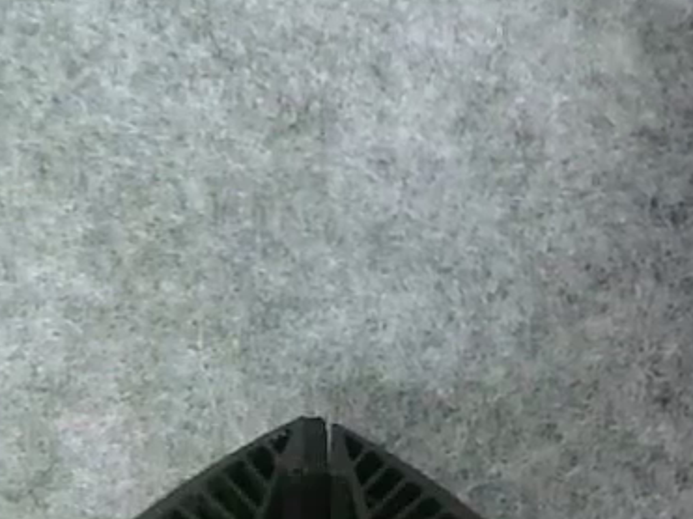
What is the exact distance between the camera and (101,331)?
137 millimetres

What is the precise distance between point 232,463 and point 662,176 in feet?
0.28

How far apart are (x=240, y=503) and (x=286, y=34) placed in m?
0.08

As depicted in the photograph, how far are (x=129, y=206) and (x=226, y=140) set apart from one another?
19 millimetres

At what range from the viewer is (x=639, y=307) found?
0.14 m

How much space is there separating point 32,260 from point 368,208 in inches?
2.17

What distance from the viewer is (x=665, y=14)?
14.8 cm

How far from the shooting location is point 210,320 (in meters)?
0.14

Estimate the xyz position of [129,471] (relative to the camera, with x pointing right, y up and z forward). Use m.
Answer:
(-0.034, -0.034, 0.134)

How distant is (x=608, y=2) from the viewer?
0.15 metres

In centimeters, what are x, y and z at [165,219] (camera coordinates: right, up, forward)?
(-3.0, 0.7, 14.0)

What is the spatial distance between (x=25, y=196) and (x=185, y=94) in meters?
0.03

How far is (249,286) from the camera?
13.9 centimetres

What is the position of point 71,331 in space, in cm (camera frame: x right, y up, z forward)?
(-4.4, -1.2, 13.7)

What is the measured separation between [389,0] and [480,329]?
2.29 inches

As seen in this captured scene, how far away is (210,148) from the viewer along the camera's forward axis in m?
0.14

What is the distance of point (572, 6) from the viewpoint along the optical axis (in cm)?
14.8

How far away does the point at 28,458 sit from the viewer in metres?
0.13
